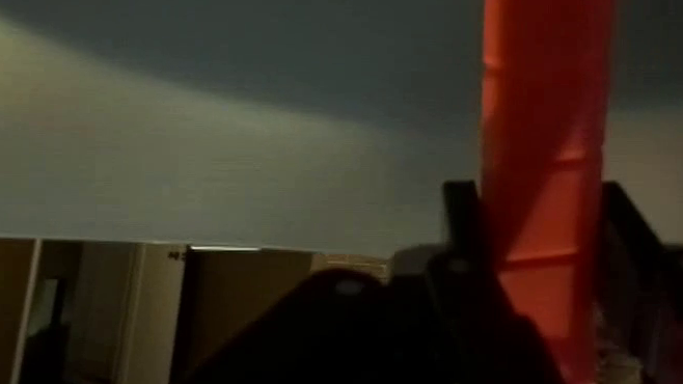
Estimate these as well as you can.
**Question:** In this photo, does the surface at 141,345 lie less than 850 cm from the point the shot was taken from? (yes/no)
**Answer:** Yes.

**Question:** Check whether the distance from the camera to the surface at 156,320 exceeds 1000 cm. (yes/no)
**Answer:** No.

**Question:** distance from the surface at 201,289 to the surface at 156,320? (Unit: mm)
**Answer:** 414 mm.

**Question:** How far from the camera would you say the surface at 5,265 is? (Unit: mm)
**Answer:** 5654 mm.

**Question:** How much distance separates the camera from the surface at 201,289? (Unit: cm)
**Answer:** 569.0 cm.

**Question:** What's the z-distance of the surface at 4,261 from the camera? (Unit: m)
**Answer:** 5.641 m.

